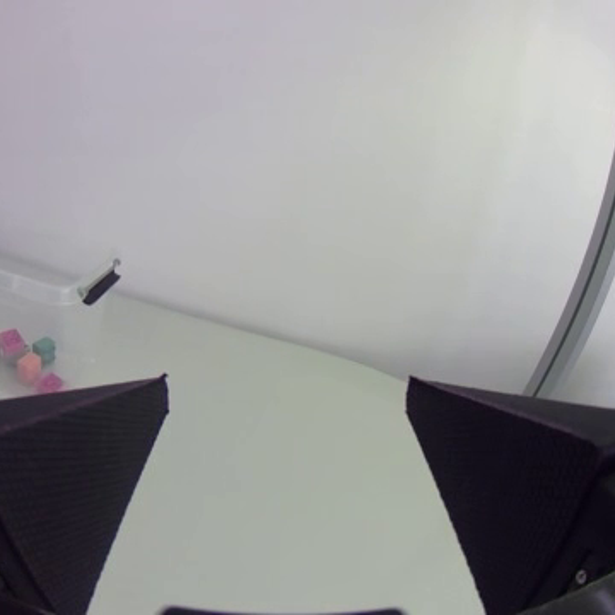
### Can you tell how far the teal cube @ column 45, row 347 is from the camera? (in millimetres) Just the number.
380

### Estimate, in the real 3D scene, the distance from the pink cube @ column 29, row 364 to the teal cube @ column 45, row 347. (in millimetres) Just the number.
44

